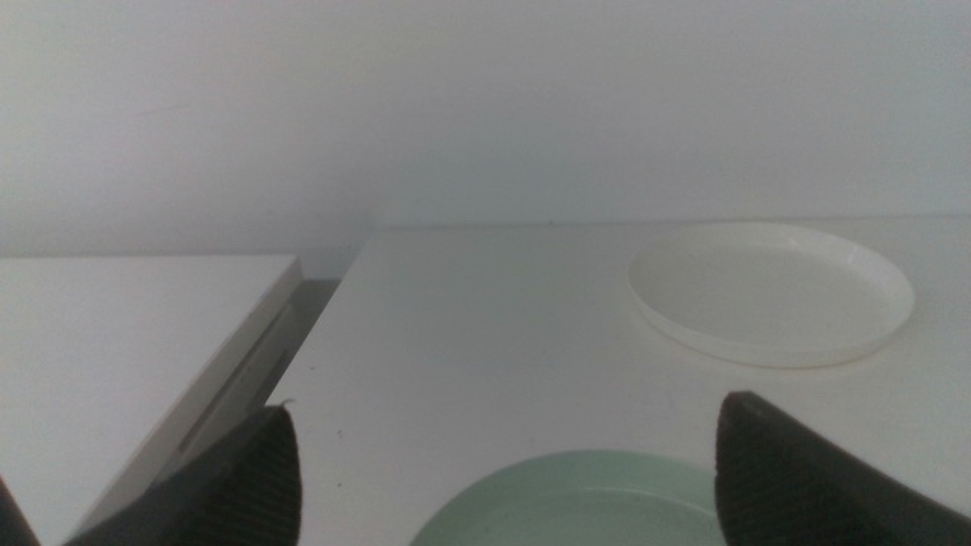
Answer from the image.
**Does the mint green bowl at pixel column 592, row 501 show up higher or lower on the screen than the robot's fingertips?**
In the picture, the mint green bowl at pixel column 592, row 501 appears lower than the robot's fingertips.

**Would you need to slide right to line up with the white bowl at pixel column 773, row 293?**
yes

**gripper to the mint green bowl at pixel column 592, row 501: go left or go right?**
To bring the tool in line with the mint green bowl at pixel column 592, row 501, nudge it right.

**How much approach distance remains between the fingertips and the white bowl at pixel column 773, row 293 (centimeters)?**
The axial distance from the jaws to the white bowl at pixel column 773, row 293 is 36cm.

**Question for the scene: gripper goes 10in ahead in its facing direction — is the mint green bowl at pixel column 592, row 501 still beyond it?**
no

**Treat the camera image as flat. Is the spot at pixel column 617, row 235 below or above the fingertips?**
In the camera image, the spot at pixel column 617, row 235 is above the fingertips.

